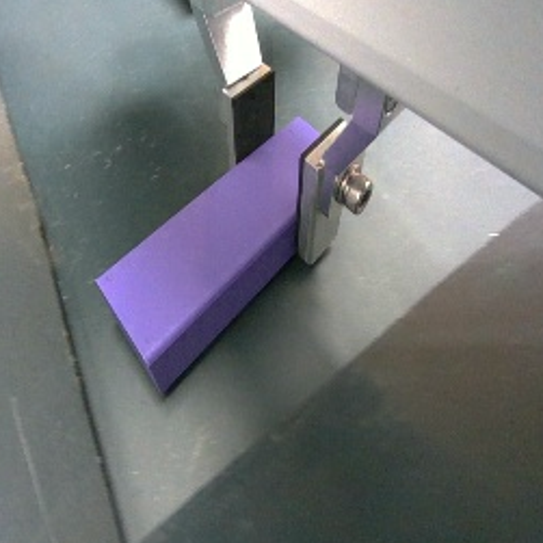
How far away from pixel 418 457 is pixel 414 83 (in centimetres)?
5.9

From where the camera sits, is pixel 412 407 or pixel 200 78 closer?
pixel 412 407

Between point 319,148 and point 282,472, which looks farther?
point 319,148

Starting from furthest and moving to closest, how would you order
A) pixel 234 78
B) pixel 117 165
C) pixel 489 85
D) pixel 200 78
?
1. pixel 200 78
2. pixel 117 165
3. pixel 234 78
4. pixel 489 85

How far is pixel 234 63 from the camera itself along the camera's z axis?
0.138m

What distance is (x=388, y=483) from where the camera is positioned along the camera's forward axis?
72mm

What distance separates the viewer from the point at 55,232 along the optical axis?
0.145 metres

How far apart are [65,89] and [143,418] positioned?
15.5 centimetres

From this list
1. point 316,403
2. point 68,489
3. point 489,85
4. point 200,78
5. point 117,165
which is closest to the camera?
point 489,85

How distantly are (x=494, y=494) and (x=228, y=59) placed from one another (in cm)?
13.4

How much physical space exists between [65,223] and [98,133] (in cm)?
4.7

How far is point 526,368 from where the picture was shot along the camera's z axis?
0.267ft

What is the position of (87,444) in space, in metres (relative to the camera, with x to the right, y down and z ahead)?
(-0.054, 0.038, 0.097)

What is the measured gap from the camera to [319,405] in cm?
10.6

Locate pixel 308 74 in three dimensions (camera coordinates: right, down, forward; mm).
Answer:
(23, -91, 208)

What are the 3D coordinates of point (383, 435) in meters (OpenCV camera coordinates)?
(0.028, 0.031, 0.084)

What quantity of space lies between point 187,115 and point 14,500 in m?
0.150

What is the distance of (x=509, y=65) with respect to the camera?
0.175 ft

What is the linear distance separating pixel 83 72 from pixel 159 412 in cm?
16.5

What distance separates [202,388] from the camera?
0.394 ft

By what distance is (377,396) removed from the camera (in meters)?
0.097

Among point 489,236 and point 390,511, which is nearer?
point 390,511

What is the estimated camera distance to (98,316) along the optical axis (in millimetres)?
129
